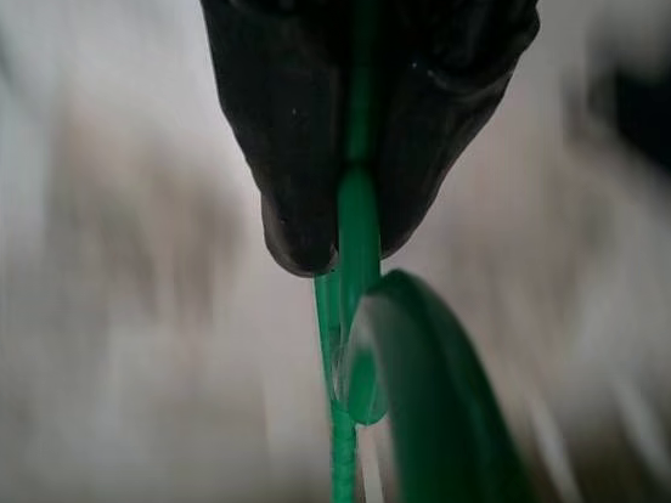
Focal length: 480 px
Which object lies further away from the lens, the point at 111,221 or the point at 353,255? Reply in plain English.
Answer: It's the point at 111,221.
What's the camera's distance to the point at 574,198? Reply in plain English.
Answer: Looks like 78 cm.
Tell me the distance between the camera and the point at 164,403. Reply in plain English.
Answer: 89 cm from the camera.
